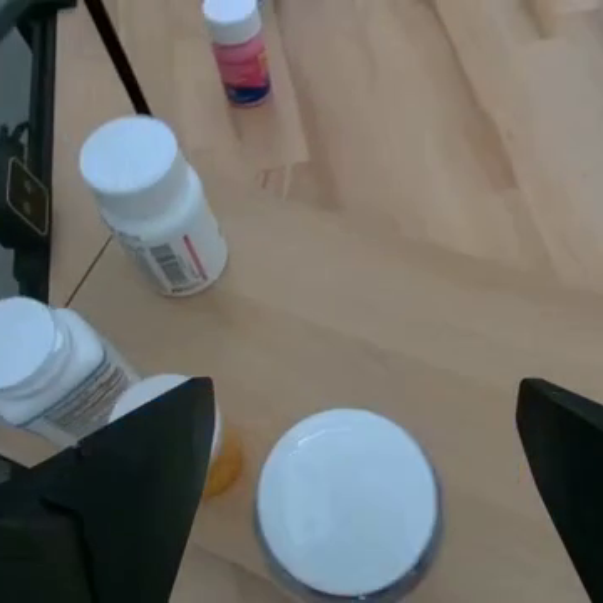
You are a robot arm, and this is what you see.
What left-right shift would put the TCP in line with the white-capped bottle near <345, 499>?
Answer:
Left by 0.5 cm.
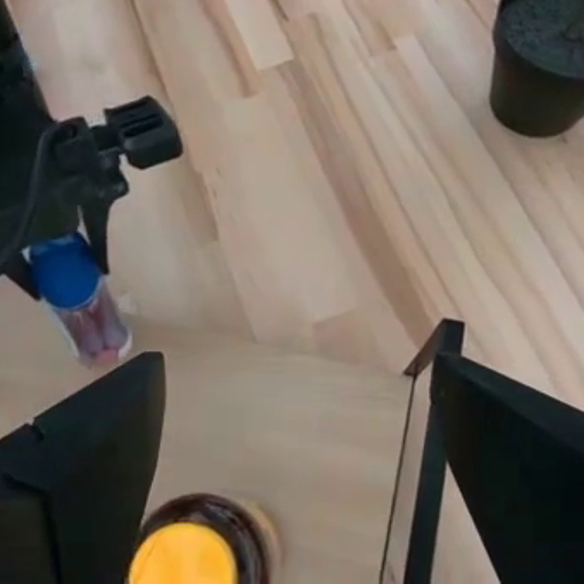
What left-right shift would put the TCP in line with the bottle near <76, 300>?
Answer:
Left by 11.9 cm.
